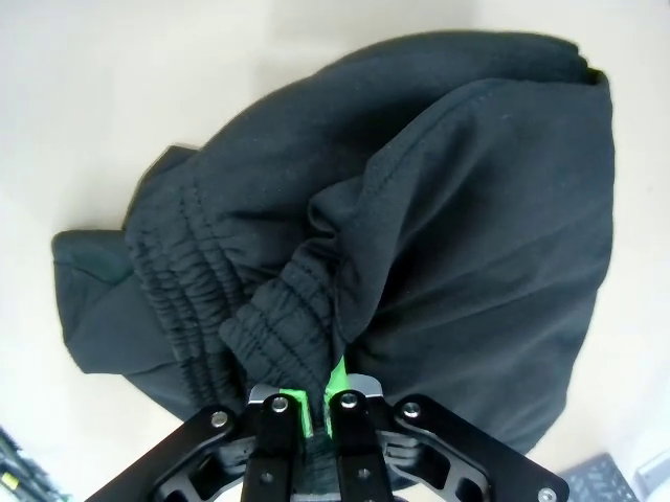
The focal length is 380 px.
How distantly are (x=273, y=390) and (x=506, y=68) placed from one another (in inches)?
5.37

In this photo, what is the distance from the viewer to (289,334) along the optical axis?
0.119m

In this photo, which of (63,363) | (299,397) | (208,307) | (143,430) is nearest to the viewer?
(299,397)

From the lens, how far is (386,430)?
9.6cm

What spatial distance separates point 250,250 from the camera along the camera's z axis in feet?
0.428

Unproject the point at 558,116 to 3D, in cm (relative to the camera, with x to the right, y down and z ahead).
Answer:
(8.1, -5.3, 11.7)

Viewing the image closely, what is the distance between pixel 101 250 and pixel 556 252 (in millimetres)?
191

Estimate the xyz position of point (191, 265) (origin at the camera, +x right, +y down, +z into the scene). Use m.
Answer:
(-0.053, 0.002, 0.132)

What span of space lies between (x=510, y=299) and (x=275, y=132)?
10.5cm

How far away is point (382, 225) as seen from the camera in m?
0.118

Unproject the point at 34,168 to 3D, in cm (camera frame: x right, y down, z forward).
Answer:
(-15.4, -4.6, 14.7)

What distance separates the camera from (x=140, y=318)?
147 mm

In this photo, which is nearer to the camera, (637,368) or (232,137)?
(232,137)

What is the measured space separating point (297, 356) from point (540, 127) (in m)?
0.115

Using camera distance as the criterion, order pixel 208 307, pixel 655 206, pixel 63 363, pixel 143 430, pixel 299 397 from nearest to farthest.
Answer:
pixel 299 397 < pixel 208 307 < pixel 655 206 < pixel 63 363 < pixel 143 430

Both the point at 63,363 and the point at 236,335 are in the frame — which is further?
the point at 63,363

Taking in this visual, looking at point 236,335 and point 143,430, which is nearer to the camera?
point 236,335

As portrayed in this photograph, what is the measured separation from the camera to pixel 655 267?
0.565 feet

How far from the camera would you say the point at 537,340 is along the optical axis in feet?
0.476

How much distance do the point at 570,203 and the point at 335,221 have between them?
91mm

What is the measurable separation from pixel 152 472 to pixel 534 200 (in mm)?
146

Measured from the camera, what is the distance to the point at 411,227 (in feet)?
0.416

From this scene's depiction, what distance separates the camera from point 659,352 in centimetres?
20.2
